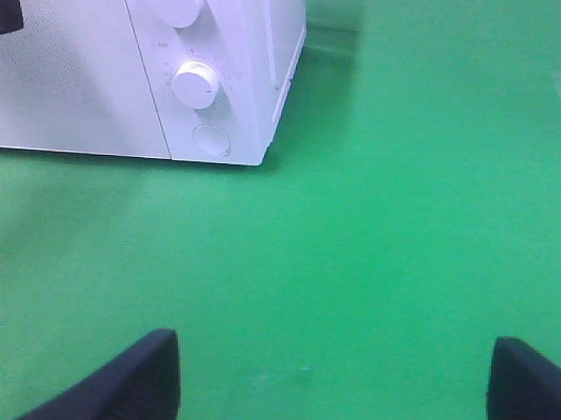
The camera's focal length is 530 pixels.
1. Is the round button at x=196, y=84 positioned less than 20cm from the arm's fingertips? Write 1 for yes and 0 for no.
0
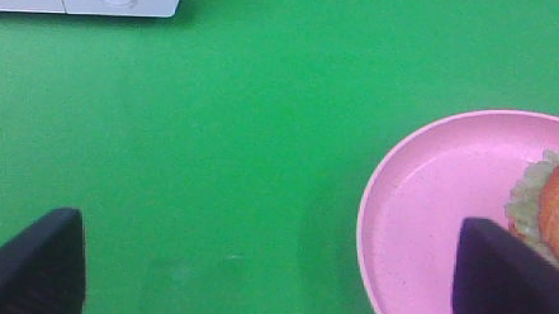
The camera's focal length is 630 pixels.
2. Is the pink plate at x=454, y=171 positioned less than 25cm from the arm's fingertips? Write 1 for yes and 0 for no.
0
